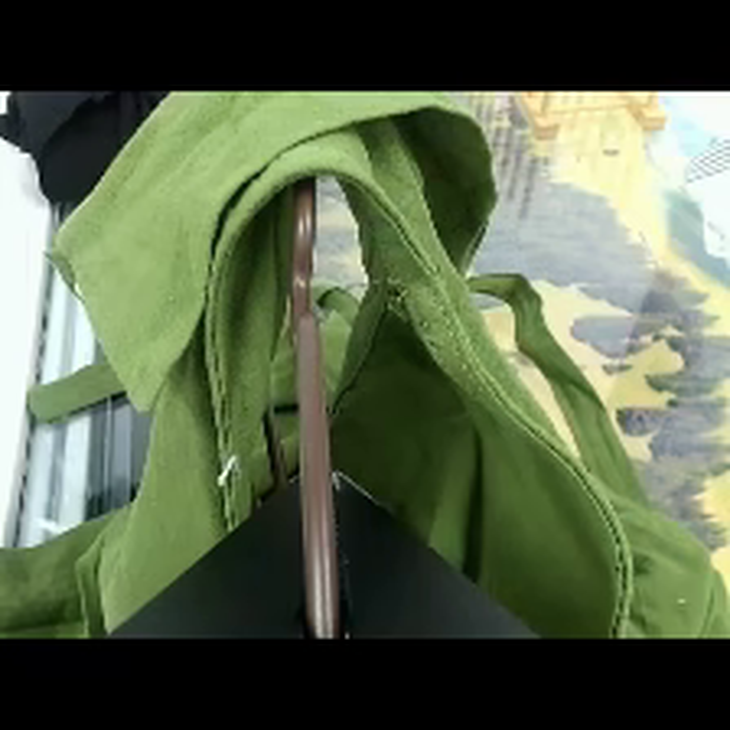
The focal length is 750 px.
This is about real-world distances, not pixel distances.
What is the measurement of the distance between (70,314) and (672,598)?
18.23 inches

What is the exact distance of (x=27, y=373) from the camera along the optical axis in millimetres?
541

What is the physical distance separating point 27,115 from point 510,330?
17.83 inches

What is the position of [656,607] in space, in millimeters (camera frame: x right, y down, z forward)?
(129, 77, 284)

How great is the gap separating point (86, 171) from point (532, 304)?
396mm

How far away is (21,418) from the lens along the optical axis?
0.514 m

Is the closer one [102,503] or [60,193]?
[102,503]

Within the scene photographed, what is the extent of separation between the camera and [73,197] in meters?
0.658

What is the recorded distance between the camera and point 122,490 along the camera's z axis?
473 mm

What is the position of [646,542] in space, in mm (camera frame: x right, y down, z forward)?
(140, 58, 318)

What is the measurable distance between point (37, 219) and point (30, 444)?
253 mm

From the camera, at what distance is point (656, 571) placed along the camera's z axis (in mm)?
298

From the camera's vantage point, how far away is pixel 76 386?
0.528 meters

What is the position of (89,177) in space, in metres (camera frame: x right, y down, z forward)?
(-0.198, -0.199, 0.653)

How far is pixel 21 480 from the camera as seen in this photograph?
0.480 m

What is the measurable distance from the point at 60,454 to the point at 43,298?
0.525 feet

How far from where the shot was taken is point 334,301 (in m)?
0.547

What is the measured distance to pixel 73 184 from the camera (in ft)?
2.160
